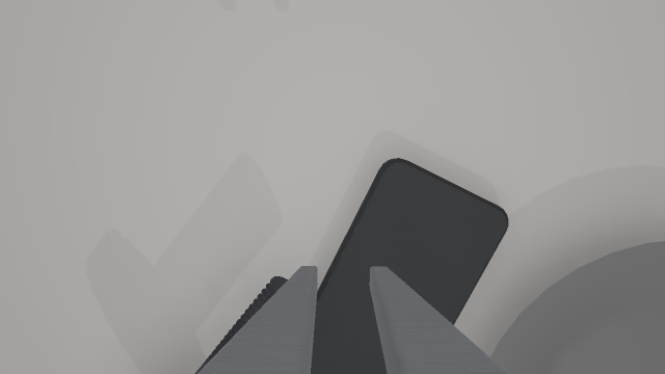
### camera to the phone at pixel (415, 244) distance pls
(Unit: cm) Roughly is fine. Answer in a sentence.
The phone at pixel (415, 244) sits about 19 cm away.

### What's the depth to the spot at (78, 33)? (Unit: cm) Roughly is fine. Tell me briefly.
Somewhere near 19 cm.

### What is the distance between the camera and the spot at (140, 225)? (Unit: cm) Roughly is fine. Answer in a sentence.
The camera is 20 cm from the spot at (140, 225).

